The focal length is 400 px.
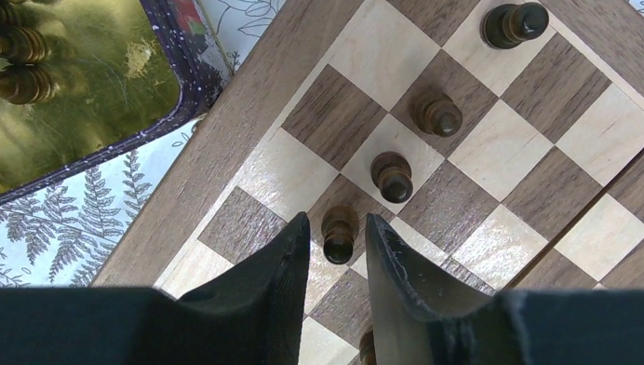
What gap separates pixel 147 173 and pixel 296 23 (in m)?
0.103

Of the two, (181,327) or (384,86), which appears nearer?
(181,327)

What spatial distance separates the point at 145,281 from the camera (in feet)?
0.598

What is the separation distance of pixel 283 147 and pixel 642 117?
0.140 meters

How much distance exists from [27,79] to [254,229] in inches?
4.51

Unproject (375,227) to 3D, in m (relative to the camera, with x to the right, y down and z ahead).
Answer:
(0.016, 0.014, 0.122)

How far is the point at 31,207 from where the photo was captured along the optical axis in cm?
20.3

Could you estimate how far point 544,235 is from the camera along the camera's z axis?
0.164 metres

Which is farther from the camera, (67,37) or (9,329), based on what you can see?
(67,37)

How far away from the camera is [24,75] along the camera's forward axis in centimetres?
17.2

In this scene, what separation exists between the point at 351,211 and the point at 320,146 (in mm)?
30

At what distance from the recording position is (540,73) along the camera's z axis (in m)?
0.146

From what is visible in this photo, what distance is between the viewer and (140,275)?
0.595 feet

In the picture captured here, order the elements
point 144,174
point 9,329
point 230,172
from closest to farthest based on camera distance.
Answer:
point 9,329, point 230,172, point 144,174

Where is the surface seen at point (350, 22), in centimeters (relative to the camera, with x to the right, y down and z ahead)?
(1.0, -5.9, 14.6)

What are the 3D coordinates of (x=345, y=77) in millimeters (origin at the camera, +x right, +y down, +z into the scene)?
(9, -40, 151)

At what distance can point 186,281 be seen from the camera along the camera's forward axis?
0.181 metres

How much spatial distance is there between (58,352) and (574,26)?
0.563 ft

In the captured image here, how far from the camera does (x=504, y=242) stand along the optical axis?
166 millimetres

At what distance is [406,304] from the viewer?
0.065 meters

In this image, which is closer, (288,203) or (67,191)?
(288,203)

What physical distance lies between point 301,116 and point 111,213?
11.3 cm

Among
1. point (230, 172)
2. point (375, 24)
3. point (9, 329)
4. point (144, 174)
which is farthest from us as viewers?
point (144, 174)
